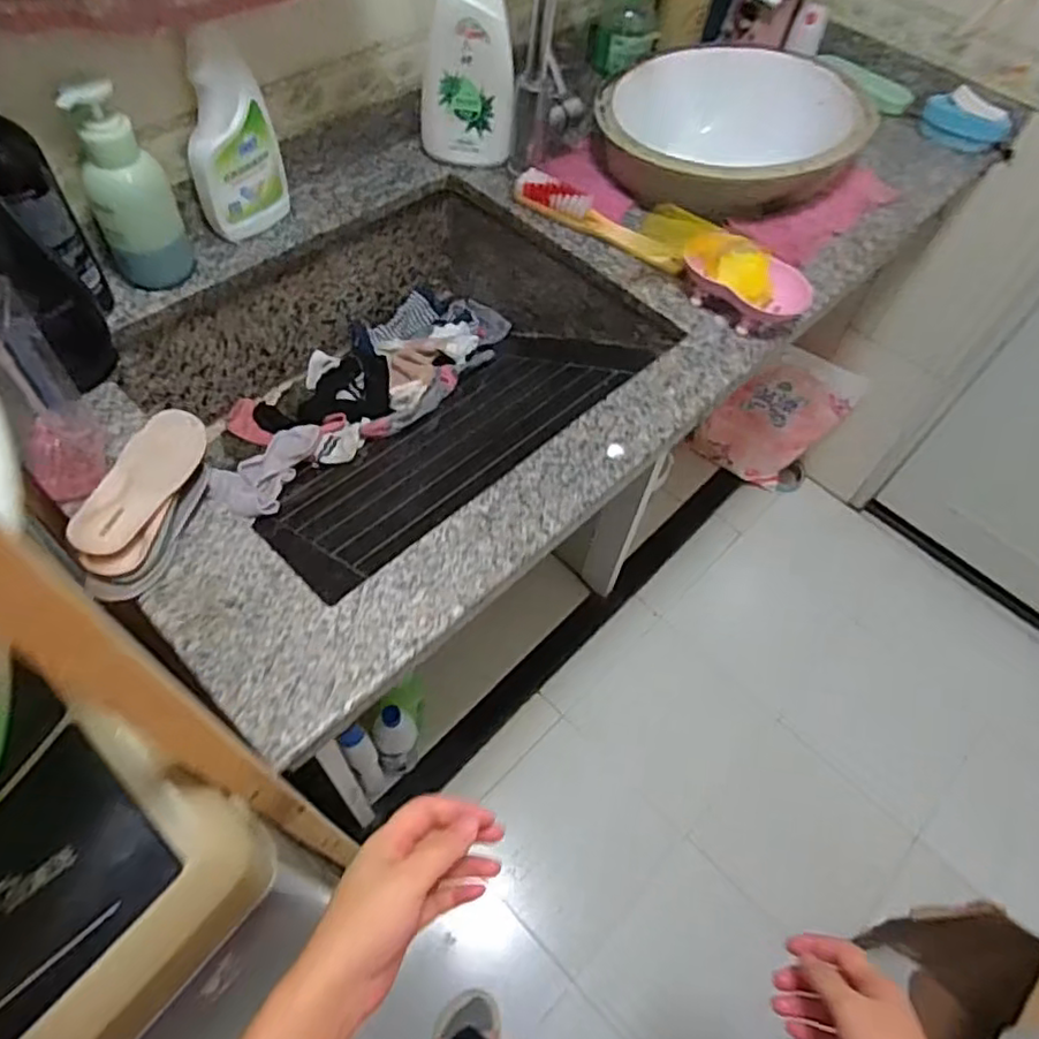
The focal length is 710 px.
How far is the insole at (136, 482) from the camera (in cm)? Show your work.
Edges: (196, 416), (75, 550)
Physical size across the line of sight ≈ 15.1 cm
Apparent size = √((196 - 75)² + (550 - 416)²) = 181 px
Distance from the camera = focal length × physical size / apparent size = 710 × 15.1 / 181 = 59.2 cm
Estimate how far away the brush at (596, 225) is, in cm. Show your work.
Edges: (515, 180), (683, 261)
Physical size across the line of sight ≈ 22.8 cm
Apparent size = √((683 - 515)² + (261 - 180)²) = 187 px
Distance from the camera = focal length × physical size / apparent size = 710 × 22.8 / 187 = 86.6 cm
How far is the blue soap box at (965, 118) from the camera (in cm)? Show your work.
Edges: (920, 119), (1011, 119)
Physical size across the line of sight ≈ 13.5 cm
Apparent size = 1011 - 920 = 91 px
Distance from the camera = focal length × physical size / apparent size = 710 × 13.5 / 91 = 105.3 cm
